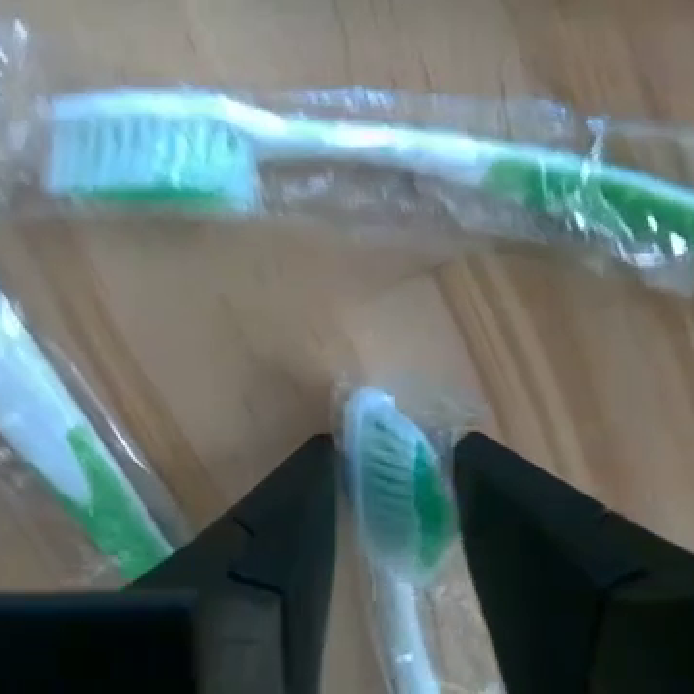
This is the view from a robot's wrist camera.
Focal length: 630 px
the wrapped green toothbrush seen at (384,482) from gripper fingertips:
9 millimeters
